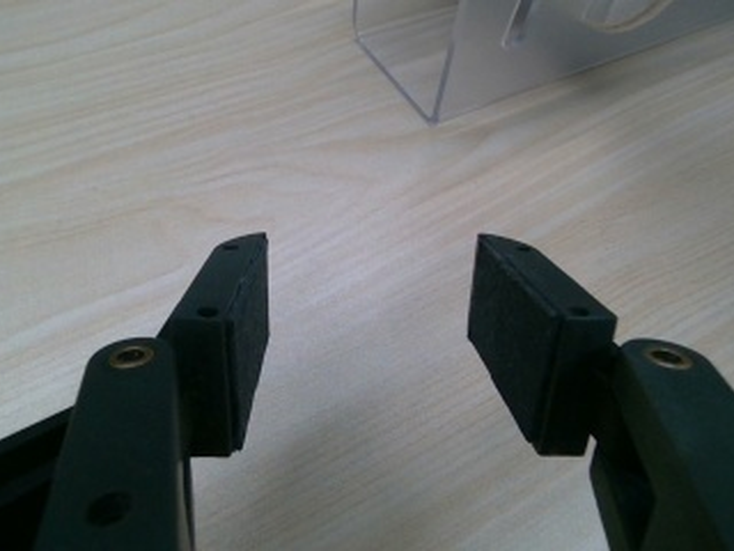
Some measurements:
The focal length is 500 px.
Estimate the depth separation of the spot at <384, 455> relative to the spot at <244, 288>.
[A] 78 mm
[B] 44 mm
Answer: [B] 44 mm
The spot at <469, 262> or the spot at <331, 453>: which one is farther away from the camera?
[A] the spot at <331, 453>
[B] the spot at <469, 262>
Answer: [B] the spot at <469, 262>
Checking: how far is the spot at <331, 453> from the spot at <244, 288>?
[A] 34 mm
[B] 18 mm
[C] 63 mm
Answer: [C] 63 mm
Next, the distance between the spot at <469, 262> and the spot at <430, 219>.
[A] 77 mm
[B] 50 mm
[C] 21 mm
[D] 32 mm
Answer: [C] 21 mm
